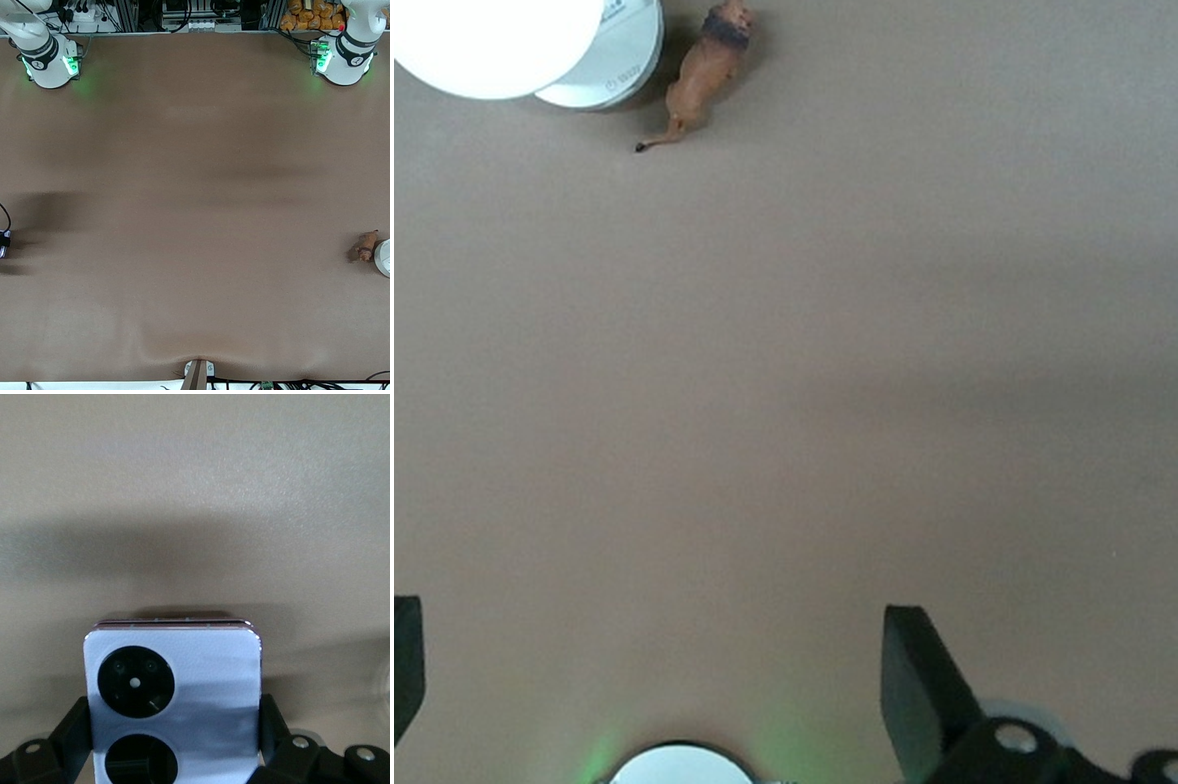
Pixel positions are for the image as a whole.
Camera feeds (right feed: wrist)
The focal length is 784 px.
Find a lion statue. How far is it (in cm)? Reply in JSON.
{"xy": [701, 69], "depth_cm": 52.7}
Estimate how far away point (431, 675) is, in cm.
72.0
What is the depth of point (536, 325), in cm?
63.5
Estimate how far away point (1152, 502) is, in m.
0.650
